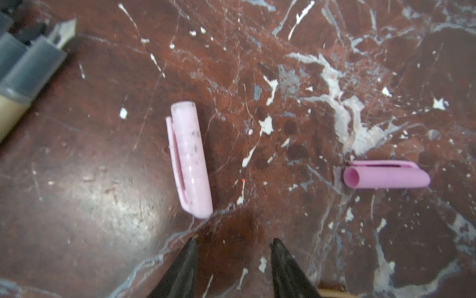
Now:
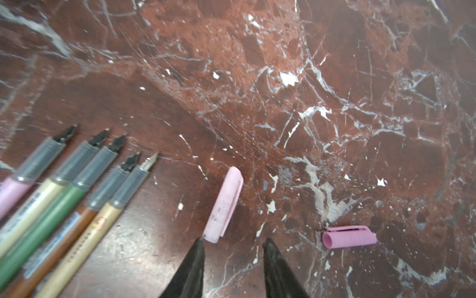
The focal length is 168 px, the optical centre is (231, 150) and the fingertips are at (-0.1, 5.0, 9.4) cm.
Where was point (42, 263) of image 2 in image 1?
out of view
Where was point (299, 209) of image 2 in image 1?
[309, 132]
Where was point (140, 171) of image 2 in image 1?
[49, 47]
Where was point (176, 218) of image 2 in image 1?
[118, 131]
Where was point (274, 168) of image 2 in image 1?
[271, 68]
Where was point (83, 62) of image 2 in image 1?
out of view
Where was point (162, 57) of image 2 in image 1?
out of view
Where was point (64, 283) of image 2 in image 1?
out of view
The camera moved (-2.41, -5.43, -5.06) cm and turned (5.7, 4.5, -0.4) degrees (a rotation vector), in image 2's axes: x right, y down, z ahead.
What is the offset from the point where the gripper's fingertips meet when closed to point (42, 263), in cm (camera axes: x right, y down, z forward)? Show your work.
Match in image 1: out of view, so can't triangulate
Depth ≈ 10.6 cm
Right of the camera ≈ -12.0 cm
Down from the camera ≈ 6.7 cm
From the fingertips = (right, down, depth) − fingertips = (-12.0, 6.7, 10.6) − (-0.1, 5.0, 9.4) = (-11.9, 1.7, 1.2) cm
Is that point where the fingertips would close? no
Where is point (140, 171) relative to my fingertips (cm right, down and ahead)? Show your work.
Match in image 1: (49, 47)
Lens distortion: small
Without the rotation = (49, 47) rotated by (-5.7, -4.5, 0.4) degrees = (30, 59)
Parallax in y = 59 − 171 = -112 px
Pixels from centre = 59 − 150 = -91 px
Depth = (focal length × move down − pixels from centre × move ahead) ÷ parallax = (168 × (-5.43) − (-91) × (-5.06)) ÷ (-112) = (-912.24 − 460.46) ÷ (-112) = -1372.7 ÷ (-112) = 12.3 cm
Right of the camera = (x − centre x) × depth ÷ focal length = (140 − 231) × 12.3 ÷ 168 = -6.7 cm
Down from the camera = (y − centre y) × depth ÷ focal length = (171 − 150) × 12.3 ÷ 168 = 1.5 cm
From the fingertips = (right, down, depth) − fingertips = (-6.7, 1.5, 12.3) − (-0.1, 5.0, 9.4) = (-6.6, -3.5, 2.9) cm
Is that point where the fingertips would close? no
